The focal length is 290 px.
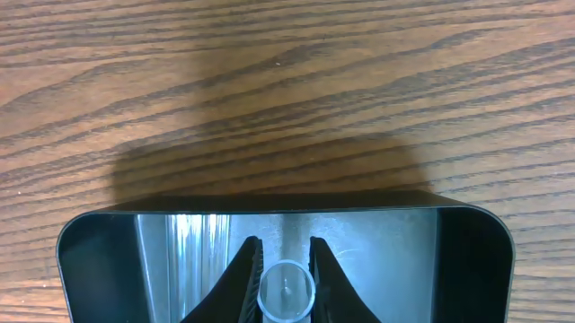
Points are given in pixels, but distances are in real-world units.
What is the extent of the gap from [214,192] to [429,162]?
0.377 ft

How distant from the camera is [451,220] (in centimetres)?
14.4

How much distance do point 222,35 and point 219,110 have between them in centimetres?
3.8

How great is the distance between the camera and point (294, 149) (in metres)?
0.154

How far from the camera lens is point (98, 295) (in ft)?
0.452

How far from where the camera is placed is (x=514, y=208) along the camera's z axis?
152 millimetres

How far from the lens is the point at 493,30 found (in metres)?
0.138

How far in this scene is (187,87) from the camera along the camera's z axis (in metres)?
0.153

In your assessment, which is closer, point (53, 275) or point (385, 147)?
point (385, 147)

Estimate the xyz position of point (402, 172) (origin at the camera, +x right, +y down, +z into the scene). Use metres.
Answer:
(0.060, 0.004, 0.152)

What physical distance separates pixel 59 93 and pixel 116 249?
0.091 m

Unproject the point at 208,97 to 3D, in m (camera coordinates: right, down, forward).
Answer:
(-0.041, -0.035, 0.151)

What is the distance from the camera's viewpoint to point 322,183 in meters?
0.156

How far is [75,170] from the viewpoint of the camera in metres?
0.166

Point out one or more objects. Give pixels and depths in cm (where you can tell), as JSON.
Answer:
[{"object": "black tray", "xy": [467, 260], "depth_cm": 13.4}, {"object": "clear test tube", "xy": [287, 292]}]

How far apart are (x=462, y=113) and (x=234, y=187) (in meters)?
0.123
